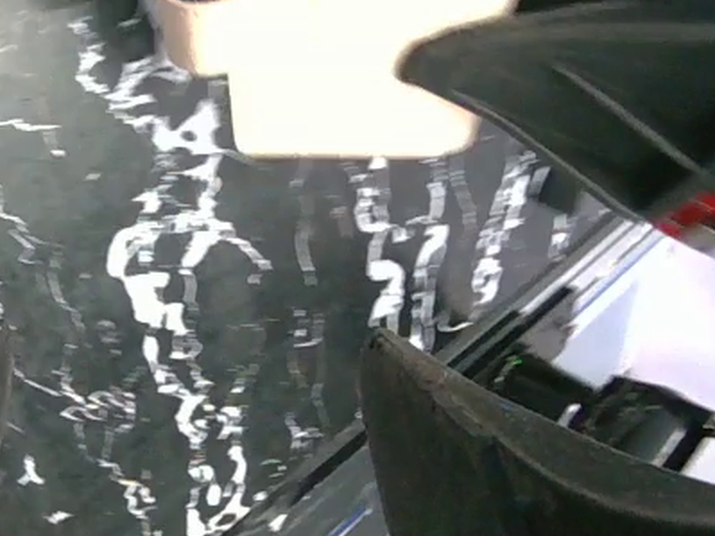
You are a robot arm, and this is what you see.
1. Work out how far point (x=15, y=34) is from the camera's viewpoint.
roughly 8.4 in
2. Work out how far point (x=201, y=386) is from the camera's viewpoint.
roughly 13.9 in
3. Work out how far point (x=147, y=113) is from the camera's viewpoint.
roughly 10.4 in
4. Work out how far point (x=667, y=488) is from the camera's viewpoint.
roughly 3.1 in
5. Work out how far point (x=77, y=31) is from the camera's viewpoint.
roughly 9.0 in
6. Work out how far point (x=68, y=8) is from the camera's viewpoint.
roughly 8.8 in
